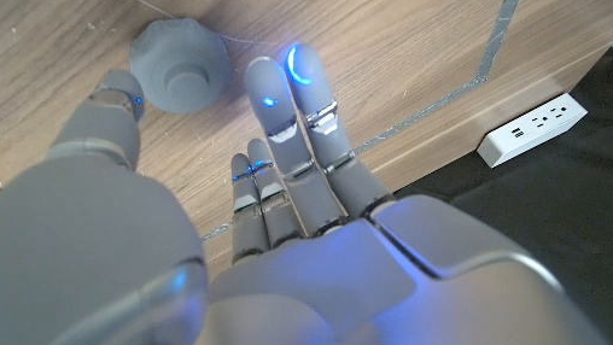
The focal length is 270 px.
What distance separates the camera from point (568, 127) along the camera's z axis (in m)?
0.523

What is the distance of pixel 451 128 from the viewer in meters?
0.443

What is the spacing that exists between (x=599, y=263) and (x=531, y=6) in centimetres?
40.0

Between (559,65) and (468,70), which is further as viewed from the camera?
(559,65)

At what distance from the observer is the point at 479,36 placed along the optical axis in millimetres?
286

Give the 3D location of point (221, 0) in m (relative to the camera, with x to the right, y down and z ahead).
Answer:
(-0.050, -0.091, 0.154)

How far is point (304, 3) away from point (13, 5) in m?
0.152

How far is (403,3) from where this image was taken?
213mm

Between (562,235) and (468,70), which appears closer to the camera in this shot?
(468,70)

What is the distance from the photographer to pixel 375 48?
9.35 inches

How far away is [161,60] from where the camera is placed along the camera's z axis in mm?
147

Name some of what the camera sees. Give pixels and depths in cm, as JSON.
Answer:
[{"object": "grey disk", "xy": [181, 66], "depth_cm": 15.1}, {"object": "power strip", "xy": [535, 128], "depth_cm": 50.6}]

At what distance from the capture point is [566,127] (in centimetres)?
51.9

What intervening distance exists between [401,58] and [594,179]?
18.65 inches

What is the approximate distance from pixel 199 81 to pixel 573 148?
650 millimetres

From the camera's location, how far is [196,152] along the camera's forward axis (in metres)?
0.244

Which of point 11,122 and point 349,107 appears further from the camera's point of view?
point 349,107

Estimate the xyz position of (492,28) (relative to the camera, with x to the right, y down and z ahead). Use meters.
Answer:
(0.179, -0.128, 0.284)
